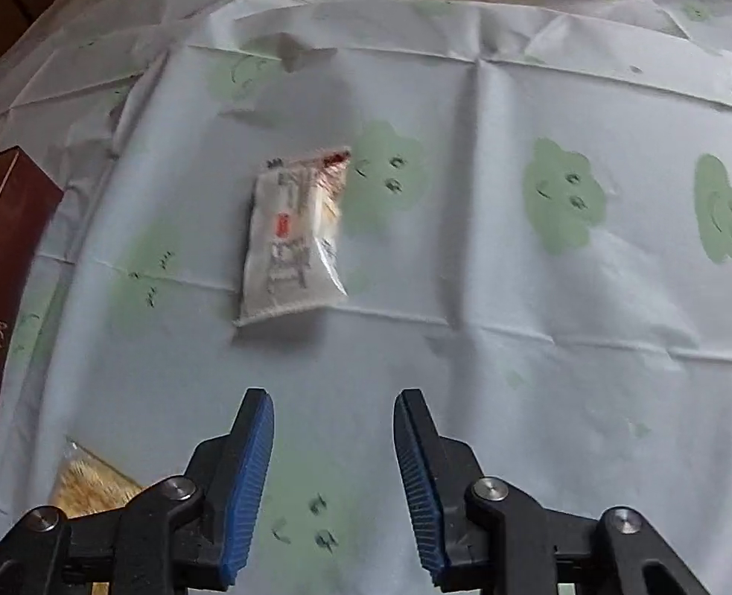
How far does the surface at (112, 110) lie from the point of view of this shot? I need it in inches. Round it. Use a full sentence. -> Along the camera's viewing axis, the surface at (112, 110) is 11 inches out.
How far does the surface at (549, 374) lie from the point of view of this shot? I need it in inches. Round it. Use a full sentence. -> Along the camera's viewing axis, the surface at (549, 374) is 7 inches out.
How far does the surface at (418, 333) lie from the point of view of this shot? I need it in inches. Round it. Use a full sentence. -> Along the camera's viewing axis, the surface at (418, 333) is 7 inches out.
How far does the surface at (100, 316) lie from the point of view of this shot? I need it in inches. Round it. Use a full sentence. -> Along the camera's viewing axis, the surface at (100, 316) is 8 inches out.
